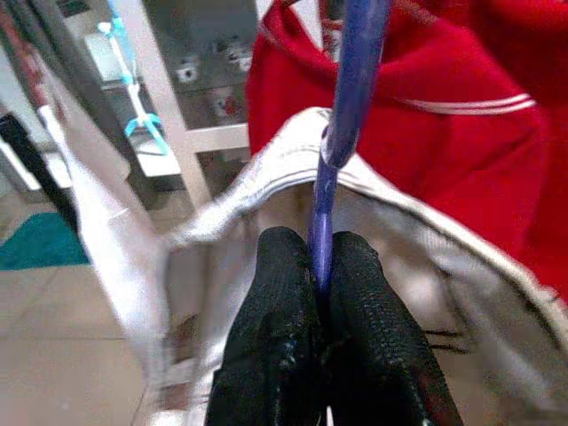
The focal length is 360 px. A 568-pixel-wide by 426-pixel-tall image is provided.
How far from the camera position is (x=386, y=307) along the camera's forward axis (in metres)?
0.06

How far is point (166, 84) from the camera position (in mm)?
843

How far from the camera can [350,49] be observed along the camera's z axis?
61 mm

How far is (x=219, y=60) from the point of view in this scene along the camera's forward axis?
3.034 ft

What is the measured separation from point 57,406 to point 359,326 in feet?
3.56

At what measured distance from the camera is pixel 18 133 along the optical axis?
444 millimetres

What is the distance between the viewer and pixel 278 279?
69mm

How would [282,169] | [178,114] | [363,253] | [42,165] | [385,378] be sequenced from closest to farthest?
[385,378] → [363,253] → [282,169] → [42,165] → [178,114]

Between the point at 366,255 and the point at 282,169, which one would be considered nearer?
the point at 366,255

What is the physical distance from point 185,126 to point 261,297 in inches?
35.79

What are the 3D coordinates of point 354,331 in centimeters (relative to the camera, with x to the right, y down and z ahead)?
(1.2, 2.1, 6.2)

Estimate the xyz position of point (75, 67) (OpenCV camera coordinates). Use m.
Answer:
(-0.612, -0.413, 1.048)

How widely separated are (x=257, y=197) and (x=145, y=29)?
0.82 meters

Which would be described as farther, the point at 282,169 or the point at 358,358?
the point at 282,169

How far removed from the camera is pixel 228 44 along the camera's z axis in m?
0.91

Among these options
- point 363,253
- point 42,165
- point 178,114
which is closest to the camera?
point 363,253

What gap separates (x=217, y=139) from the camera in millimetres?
941

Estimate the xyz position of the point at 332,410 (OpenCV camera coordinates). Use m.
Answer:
(0.008, 0.035, 0.062)

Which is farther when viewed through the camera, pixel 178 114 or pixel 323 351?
pixel 178 114

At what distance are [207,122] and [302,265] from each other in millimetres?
921

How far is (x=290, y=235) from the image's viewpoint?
0.09m
